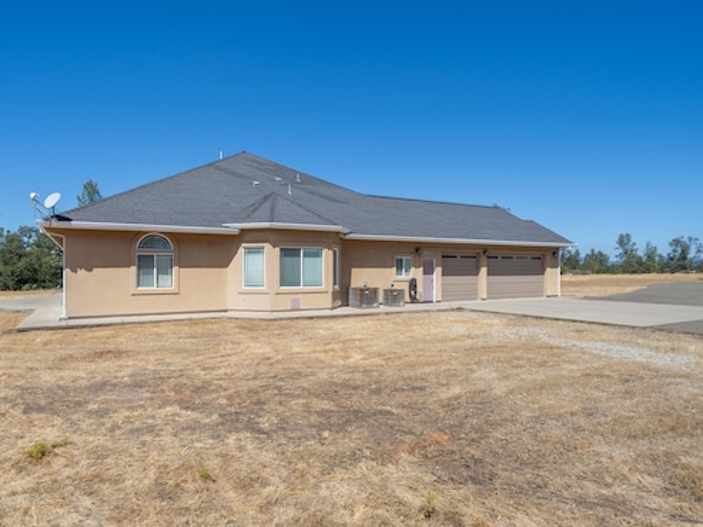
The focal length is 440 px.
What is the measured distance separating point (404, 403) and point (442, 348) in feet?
12.2

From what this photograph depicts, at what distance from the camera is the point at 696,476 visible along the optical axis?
366cm

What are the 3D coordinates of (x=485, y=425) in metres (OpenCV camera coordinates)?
(1.39, 1.69, 4.72)

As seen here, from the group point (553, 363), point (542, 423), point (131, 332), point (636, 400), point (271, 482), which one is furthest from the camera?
point (131, 332)

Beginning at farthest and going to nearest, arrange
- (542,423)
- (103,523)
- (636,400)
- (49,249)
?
(49,249) → (636,400) → (542,423) → (103,523)

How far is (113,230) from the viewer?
12.5 metres

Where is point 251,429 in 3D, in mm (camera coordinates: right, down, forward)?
(-1023, 1695, 4417)

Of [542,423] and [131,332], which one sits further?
[131,332]

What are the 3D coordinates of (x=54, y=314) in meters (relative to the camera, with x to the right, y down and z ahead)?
(-9.46, 1.62, 13.38)

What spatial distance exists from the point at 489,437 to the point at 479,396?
54.0 inches

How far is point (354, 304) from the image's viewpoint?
16.1 meters

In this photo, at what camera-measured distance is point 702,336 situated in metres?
10.7

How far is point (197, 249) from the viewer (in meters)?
13.9

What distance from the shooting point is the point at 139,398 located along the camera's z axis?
538cm

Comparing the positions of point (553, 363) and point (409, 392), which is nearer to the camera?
point (409, 392)

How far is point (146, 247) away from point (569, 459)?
12.5 metres

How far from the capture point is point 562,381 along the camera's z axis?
257 inches

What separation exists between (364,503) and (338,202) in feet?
56.1

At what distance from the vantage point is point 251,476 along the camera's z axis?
3.41 meters

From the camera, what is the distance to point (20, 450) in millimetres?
3695

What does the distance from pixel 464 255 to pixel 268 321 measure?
34.2 ft

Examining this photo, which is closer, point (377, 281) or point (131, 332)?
point (131, 332)

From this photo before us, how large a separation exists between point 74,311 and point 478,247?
1578 centimetres
